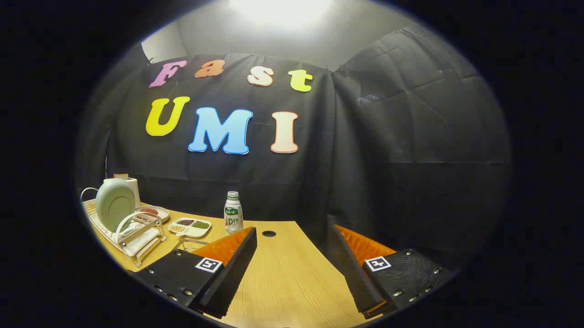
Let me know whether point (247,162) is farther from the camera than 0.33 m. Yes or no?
Yes.
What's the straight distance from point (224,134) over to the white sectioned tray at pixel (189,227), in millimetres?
598 mm.
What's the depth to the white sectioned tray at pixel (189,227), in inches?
16.0 in.
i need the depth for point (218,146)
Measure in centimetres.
75.1 cm.
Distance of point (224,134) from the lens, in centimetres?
76.7 cm.
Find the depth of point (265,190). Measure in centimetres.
83.1 cm.
